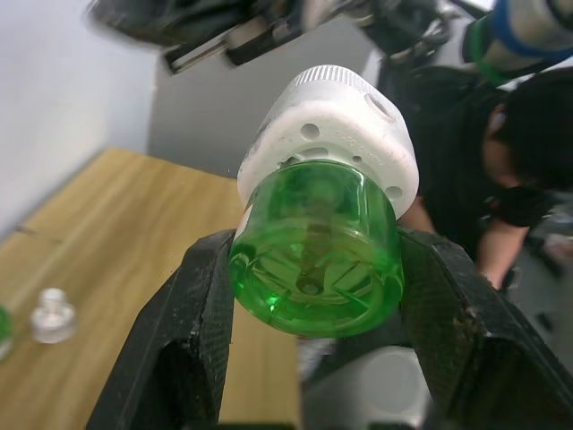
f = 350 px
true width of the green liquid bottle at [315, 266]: 38 mm.
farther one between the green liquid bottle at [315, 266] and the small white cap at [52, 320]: The small white cap.
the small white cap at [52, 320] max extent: 41 mm.
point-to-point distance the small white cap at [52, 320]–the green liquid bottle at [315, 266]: 264 mm.
